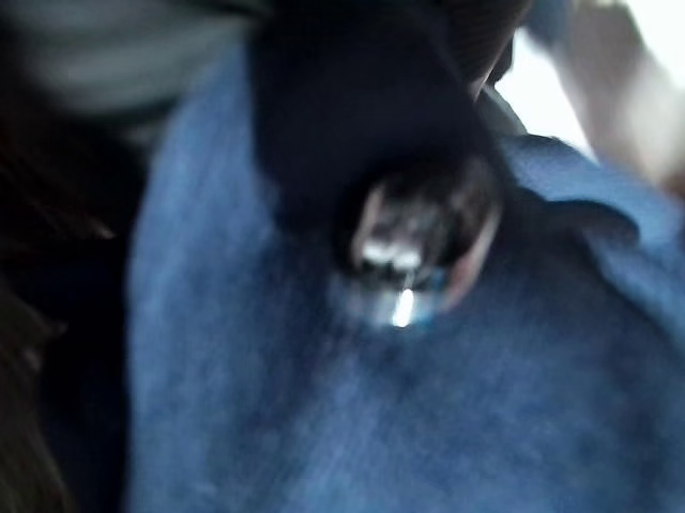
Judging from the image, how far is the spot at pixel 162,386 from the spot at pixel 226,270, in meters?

0.022 m

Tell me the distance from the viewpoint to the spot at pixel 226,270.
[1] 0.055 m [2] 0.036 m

1

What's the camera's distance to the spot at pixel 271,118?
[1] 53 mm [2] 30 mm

1

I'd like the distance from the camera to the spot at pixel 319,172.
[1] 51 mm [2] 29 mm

1

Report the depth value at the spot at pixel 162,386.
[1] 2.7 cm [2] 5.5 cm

2

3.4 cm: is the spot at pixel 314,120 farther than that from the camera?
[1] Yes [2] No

1

